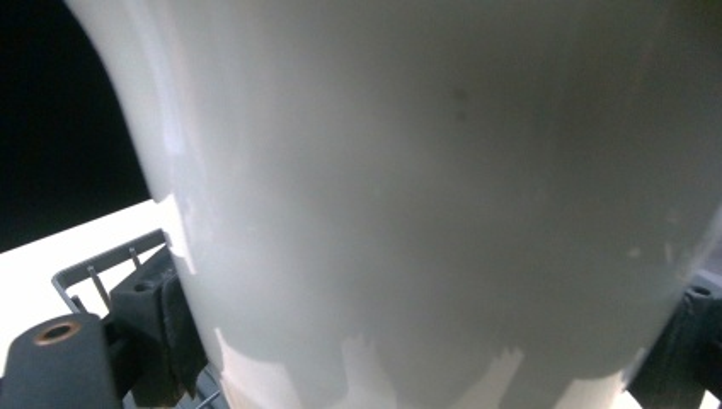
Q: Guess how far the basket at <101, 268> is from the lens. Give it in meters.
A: 0.202 meters.
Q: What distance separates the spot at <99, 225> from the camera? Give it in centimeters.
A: 38.9 centimeters.
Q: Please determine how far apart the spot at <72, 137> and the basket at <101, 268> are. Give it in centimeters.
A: 31.2 centimeters.
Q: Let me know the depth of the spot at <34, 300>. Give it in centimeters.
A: 30.0 centimeters.
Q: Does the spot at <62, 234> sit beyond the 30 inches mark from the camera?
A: No.
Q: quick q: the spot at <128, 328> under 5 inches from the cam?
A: Yes.
